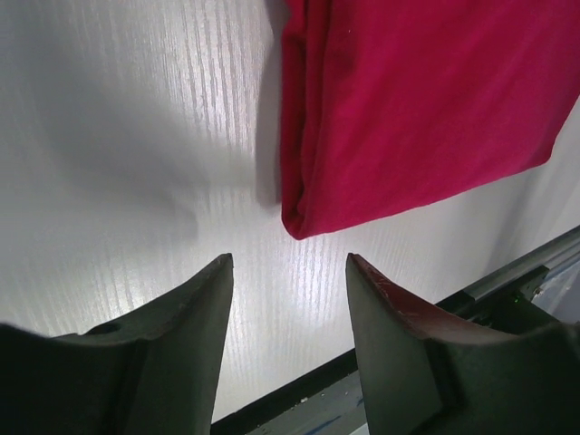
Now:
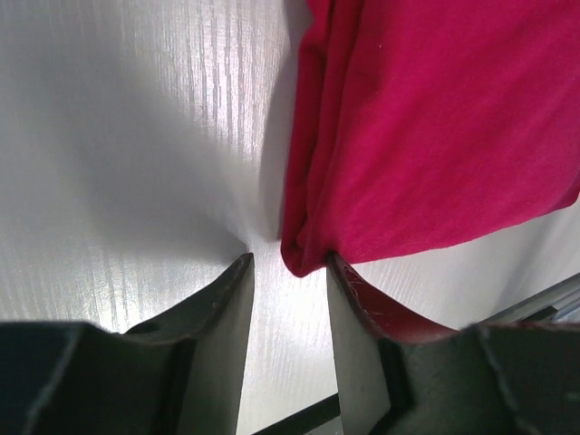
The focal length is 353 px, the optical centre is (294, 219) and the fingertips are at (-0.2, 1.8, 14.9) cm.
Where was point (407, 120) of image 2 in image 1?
[380, 95]
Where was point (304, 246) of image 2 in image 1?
[304, 214]
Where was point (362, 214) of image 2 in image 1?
[352, 178]
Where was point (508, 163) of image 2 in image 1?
[476, 124]
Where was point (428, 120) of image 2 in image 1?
[399, 93]
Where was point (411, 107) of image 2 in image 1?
[383, 83]
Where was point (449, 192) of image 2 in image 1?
[425, 156]
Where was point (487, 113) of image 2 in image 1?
[453, 83]
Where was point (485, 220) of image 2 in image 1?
[461, 178]
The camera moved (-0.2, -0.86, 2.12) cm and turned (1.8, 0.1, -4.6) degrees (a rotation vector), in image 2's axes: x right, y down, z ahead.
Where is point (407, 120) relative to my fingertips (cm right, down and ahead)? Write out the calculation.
In image 1: (380, 95)
Lens distortion: small
With the camera's turn undone = (380, 95) rotated by (-1.8, -0.1, 4.6) degrees = (388, 115)
Shift in x = 388 - 407 = -19 px
Pixels from centre = 388 - 294 = 94 px
Depth = (focal length * move right - pixels from centre * move ahead) / shift = (353 * (-0.2) - 94 * 2.12) / (-19) = (-70.6 - 199.28) / (-19) = -269.88 / (-19) = 14.2 cm
Right of the camera = (x - centre x) * depth / focal length = (407 - 294) * 14.2 / 353 = 4.5 cm
Down from the camera = (y - centre y) * depth / focal length = (120 - 219) * 14.2 / 353 = -4.0 cm
From the fingertips = (right, down, depth) - fingertips = (4.5, -4.0, 14.2) - (-0.2, 1.8, 14.9) = (4.7, -5.8, -0.7) cm
If I closed now, would that point be between the fingertips? no
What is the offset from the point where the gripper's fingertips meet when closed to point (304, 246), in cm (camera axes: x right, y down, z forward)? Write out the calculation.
In image 1: (304, 214)
Lens distortion: small
With the camera's turn undone = (304, 214) rotated by (-1.8, -0.1, 4.6) degrees = (303, 226)
Shift in y = 226 - 246 = -20 px
Pixels from centre = 226 - 219 = 7 px
Depth = (focal length * move down - pixels from centre * move ahead) / shift = (353 * (-0.86) - 7 * 2.12) / (-20) = (-303.58 - 14.84) / (-20) = -318.42 / (-20) = 15.9 cm
Right of the camera = (x - centre x) * depth / focal length = (304 - 294) * 15.9 / 353 = 0.5 cm
Down from the camera = (y - centre y) * depth / focal length = (246 - 219) * 15.9 / 353 = 1.2 cm
From the fingertips = (right, down, depth) - fingertips = (0.5, 1.2, 15.9) - (-0.2, 1.8, 14.9) = (0.7, -0.6, 1.0) cm
If I closed now, would that point be between the fingertips? maybe
